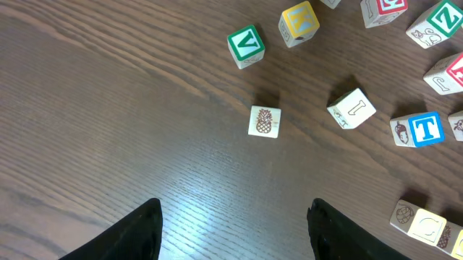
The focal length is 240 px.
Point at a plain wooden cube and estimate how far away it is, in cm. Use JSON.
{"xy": [351, 109], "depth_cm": 23.3}
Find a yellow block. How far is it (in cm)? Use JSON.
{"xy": [301, 20], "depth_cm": 23.6}
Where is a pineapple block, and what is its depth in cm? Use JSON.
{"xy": [264, 120], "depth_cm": 23.7}
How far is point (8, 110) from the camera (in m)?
0.283
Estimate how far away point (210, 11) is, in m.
0.272
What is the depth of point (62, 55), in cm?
28.0
